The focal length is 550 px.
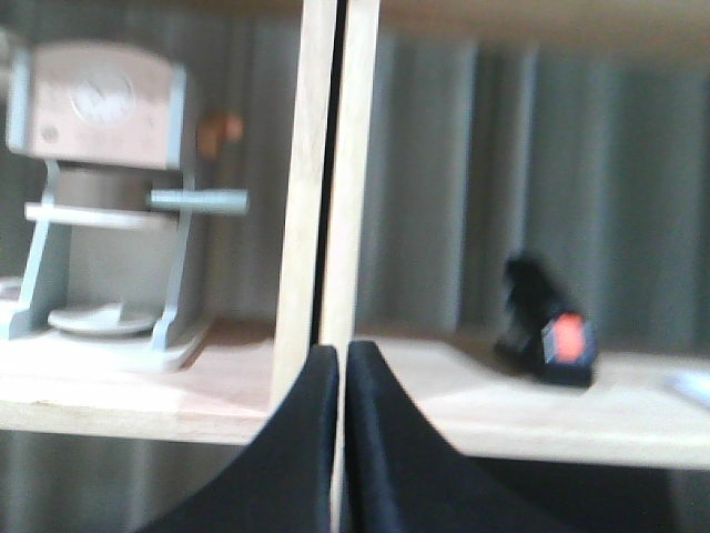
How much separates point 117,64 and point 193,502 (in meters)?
0.398

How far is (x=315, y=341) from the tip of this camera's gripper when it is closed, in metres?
0.158

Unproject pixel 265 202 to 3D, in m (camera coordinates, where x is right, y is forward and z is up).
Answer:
(-0.093, 0.671, 0.049)

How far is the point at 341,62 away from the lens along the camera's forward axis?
26.6cm

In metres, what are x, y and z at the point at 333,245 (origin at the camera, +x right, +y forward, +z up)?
(-0.004, 0.262, -0.002)

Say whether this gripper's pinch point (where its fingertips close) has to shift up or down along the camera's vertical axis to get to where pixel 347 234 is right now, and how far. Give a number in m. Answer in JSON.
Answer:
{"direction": "up", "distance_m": 0.034}

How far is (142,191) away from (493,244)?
1.570ft

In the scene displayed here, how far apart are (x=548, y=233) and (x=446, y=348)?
0.327 m

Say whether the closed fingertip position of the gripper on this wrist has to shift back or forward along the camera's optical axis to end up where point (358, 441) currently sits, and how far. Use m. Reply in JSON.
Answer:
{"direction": "back", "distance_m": 0.031}

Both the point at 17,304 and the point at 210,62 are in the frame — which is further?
the point at 210,62

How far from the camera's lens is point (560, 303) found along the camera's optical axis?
0.426m

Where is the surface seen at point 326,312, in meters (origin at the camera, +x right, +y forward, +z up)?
(-0.007, 0.264, -0.034)

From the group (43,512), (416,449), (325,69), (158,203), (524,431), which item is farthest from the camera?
(43,512)

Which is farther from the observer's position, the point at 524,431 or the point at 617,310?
the point at 617,310

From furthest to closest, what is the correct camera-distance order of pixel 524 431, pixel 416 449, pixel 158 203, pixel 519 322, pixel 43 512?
pixel 43 512
pixel 519 322
pixel 158 203
pixel 524 431
pixel 416 449

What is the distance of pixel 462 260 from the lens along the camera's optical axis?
721 mm

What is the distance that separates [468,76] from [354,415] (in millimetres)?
648

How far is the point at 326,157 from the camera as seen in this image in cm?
27.0

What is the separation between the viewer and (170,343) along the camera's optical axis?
1.322ft

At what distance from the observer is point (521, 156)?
68.2 centimetres

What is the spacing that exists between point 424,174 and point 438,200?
0.043m

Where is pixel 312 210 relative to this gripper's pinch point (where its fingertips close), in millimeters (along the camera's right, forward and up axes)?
(-14, 140, 45)

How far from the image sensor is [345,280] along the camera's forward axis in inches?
10.40

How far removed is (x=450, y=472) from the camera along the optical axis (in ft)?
0.242

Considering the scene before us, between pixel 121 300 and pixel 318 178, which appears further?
pixel 121 300

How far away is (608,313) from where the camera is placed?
0.712 metres

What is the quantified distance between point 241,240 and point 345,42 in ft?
1.427
